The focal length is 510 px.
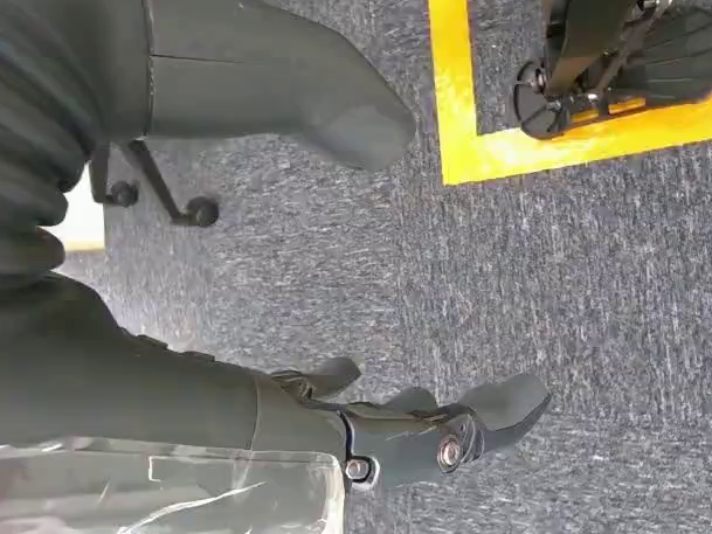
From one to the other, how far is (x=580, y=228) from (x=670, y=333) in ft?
0.542

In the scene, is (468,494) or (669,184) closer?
(669,184)

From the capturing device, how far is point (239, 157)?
1093 millimetres

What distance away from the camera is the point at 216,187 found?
3.759 ft

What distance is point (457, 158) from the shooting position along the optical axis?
0.739 metres

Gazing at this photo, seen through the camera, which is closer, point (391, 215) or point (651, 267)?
point (651, 267)

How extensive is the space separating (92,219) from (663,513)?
1.536m

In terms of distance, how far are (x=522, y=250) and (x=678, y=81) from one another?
0.273m

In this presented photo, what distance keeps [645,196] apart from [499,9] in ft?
1.087

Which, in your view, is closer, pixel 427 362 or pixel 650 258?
pixel 650 258

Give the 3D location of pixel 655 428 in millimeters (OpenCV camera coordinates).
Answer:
(361, 196, 573)

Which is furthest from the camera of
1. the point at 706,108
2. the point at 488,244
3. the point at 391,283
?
the point at 391,283

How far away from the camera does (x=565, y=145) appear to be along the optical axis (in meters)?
0.629

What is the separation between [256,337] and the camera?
1084 millimetres

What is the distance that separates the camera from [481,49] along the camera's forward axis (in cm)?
70.6

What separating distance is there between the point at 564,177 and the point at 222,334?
82.0cm

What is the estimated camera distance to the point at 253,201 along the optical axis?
106.7 cm

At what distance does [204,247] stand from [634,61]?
3.089 ft

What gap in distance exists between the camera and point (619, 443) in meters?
0.602

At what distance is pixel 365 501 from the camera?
0.903 m

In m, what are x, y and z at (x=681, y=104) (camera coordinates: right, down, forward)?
(0.364, -0.183, 0.527)

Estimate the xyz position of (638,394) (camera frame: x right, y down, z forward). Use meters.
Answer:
(0.346, 0.156, 0.583)

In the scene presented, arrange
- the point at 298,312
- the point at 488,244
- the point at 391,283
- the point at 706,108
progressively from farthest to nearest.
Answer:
1. the point at 298,312
2. the point at 391,283
3. the point at 488,244
4. the point at 706,108
